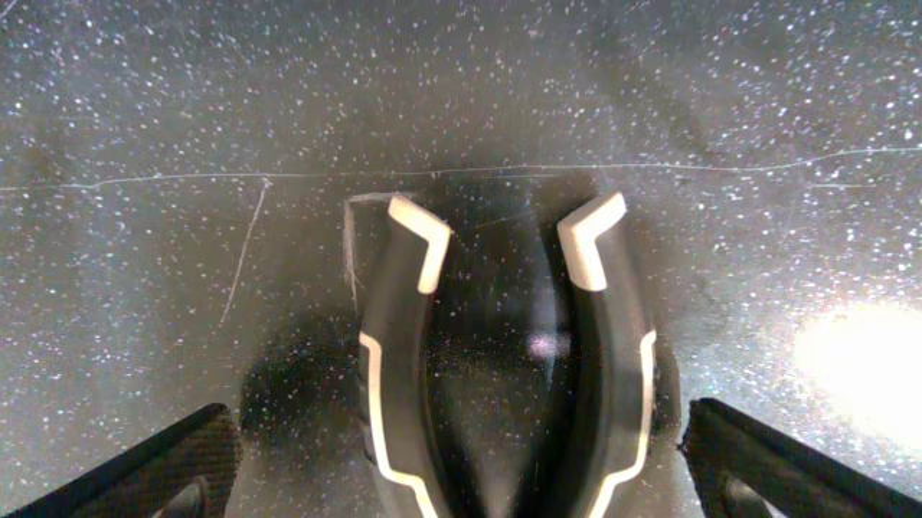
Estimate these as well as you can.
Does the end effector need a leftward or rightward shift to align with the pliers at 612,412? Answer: Right
